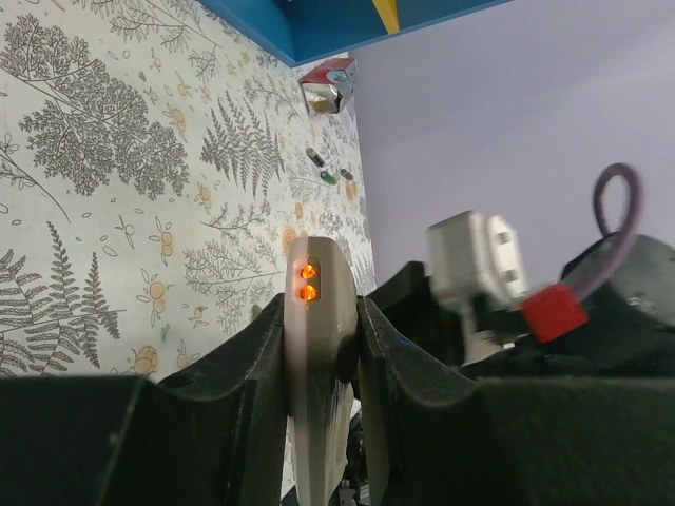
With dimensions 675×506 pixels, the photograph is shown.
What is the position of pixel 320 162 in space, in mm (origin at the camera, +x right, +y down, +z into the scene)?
(-13, -130, 575)

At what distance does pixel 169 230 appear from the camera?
0.915 ft

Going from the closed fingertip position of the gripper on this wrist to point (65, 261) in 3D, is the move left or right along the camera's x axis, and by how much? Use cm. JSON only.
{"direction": "left", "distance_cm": 13.1}

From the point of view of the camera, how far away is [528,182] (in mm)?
759

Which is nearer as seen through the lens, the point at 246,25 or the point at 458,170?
the point at 246,25

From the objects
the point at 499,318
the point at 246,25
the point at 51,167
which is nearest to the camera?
the point at 499,318

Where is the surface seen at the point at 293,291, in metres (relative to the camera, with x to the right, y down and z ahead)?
(-0.010, 0.010, 0.116)

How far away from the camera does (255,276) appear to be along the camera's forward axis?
1.246ft

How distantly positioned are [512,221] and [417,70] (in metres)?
0.360

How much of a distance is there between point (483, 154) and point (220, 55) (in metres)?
0.573

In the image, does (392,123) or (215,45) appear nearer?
(215,45)

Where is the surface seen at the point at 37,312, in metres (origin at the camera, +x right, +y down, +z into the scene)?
(-0.134, 0.026, 0.188)

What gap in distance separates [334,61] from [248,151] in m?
0.346

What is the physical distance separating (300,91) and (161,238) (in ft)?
1.164

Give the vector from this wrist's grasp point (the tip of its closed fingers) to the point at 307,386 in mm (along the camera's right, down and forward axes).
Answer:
(-5, 17, -37)

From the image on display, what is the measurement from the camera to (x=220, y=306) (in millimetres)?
323

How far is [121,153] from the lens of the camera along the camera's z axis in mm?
248

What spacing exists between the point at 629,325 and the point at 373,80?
30.88 inches

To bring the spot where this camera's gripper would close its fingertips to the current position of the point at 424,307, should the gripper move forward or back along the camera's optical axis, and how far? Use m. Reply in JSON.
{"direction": "forward", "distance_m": 0.097}

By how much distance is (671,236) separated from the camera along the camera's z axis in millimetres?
679

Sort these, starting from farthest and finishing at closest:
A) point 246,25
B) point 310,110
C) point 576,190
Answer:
point 576,190
point 310,110
point 246,25

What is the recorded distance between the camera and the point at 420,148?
831 mm

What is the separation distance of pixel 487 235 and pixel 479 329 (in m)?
0.042

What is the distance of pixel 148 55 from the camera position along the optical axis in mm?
281

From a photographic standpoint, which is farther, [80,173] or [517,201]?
[517,201]

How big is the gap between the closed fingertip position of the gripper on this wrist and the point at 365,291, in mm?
582

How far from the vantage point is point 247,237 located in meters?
0.374
